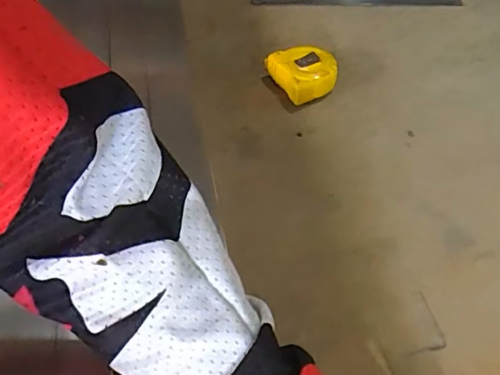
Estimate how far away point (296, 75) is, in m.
0.646
